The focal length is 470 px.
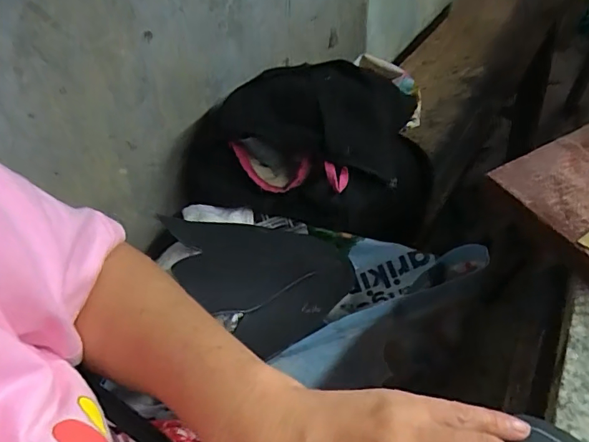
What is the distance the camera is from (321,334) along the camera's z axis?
477 mm

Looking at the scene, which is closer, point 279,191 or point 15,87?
point 15,87

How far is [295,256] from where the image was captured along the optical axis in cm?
59.6

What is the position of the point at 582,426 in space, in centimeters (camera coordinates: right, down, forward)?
(14.9, 10.7, 23.6)

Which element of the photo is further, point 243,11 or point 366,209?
point 243,11

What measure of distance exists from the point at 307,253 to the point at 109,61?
0.319 meters

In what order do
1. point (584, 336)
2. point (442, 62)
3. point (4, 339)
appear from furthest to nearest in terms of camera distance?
point (442, 62) → point (584, 336) → point (4, 339)

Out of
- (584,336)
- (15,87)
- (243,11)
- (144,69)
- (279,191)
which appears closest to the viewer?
(584,336)

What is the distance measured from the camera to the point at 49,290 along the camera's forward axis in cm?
27.2

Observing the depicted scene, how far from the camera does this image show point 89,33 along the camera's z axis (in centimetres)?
49.4

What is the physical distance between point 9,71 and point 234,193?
30.0 cm

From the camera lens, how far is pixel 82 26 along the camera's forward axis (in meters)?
0.488

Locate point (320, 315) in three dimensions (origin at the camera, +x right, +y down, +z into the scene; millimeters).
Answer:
(29, 104, 519)

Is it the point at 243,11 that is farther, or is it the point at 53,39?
the point at 243,11

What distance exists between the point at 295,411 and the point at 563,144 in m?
0.280

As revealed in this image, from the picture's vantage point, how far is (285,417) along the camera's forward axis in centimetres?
23.5

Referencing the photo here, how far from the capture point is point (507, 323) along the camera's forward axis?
0.521 m

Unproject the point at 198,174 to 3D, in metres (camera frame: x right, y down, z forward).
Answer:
(-0.134, -0.066, 0.674)

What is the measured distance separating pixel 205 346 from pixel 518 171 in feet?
0.814

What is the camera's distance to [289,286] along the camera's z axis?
538 millimetres

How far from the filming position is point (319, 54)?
90.9 centimetres

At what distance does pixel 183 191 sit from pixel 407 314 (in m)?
0.369

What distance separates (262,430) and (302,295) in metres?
0.302
